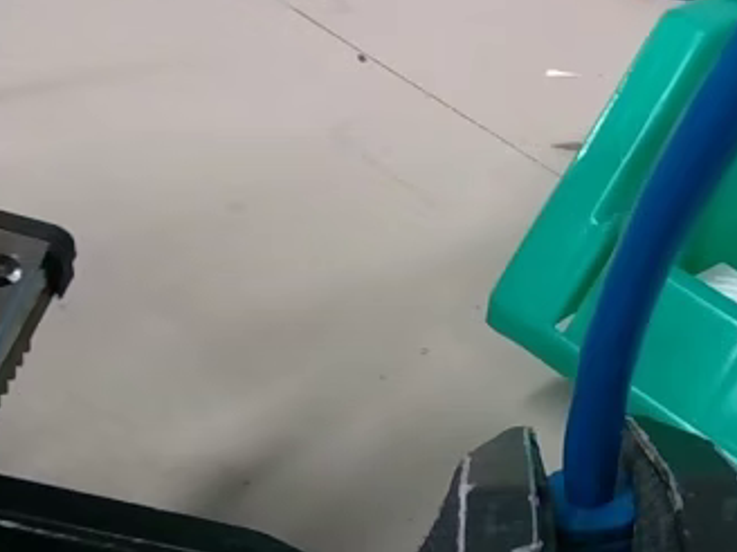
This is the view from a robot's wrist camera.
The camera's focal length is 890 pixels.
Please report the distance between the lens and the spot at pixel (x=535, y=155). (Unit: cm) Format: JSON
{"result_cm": 26.2}
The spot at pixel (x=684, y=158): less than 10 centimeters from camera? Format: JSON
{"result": true}
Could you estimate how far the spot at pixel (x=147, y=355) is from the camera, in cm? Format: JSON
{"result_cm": 19.6}
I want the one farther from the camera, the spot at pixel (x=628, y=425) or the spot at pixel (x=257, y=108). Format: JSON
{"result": "spot at pixel (x=257, y=108)"}
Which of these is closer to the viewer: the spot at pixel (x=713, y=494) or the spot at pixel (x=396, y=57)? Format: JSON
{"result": "spot at pixel (x=713, y=494)"}
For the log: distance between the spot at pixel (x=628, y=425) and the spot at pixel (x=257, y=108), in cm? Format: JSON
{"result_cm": 21.4}
